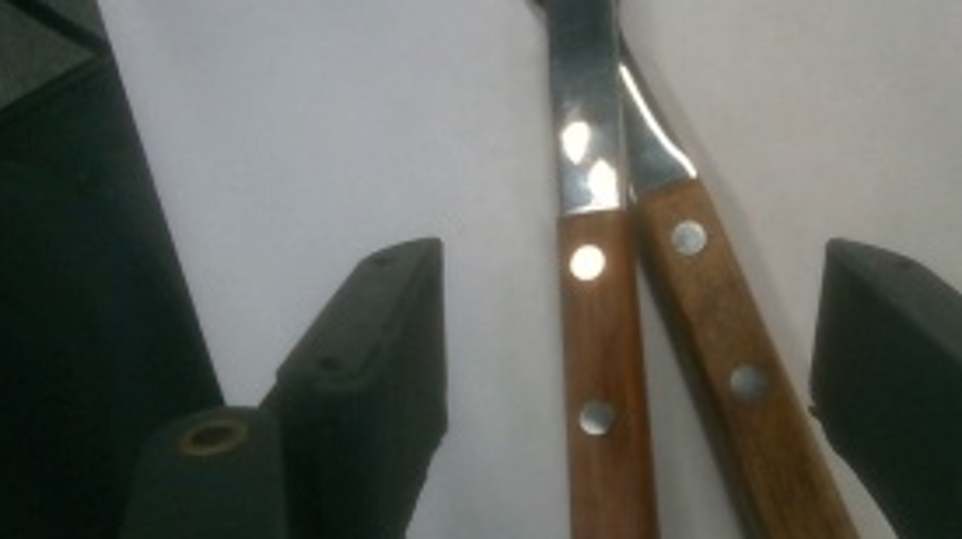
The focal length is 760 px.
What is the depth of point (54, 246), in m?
0.213
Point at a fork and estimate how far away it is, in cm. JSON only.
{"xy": [802, 530], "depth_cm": 12.2}
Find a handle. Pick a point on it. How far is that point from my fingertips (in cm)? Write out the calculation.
Where the fingertips would meet: at (622, 286), depth ≈ 11.2 cm
Handle: at (610, 477), depth ≈ 12.8 cm
Forward = object depth - fingertip depth = 12.8 - 11.2 = 1.6 cm
Right of the fingertips ≈ -0.1 cm
Down from the fingertips ≈ 3.3 cm
Straight-line distance = sqrt(forward^2 + right^2 + down^2) = sqrt(1.6^2 + (-0.1)^2 + 3.3^2) = 3.7 cm
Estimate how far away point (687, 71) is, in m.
0.154
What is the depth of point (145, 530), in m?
0.054
